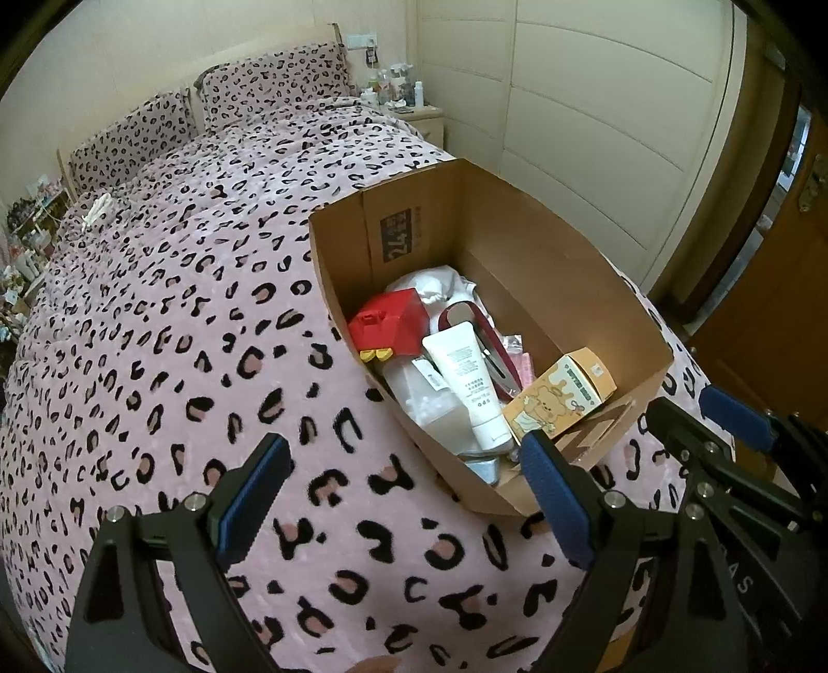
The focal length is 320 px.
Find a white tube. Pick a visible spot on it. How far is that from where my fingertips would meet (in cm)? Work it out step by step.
Where the fingertips would meet: pixel (404, 428), depth: about 13.1 cm
White tube: pixel (453, 349), depth: about 25.7 cm
Ahead = object depth - fingertip depth = 25.7 - 13.1 = 12.6 cm
Right of the fingertips: about 3.9 cm
Down from the fingertips: about -3.2 cm
Total distance = sqrt(ahead^2 + right^2 + down^2) = sqrt(12.6^2 + 3.9^2 + (-3.2)^2) = 13.6 cm
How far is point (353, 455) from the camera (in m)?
0.277
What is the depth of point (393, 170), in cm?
58.8
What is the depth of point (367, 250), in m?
0.262
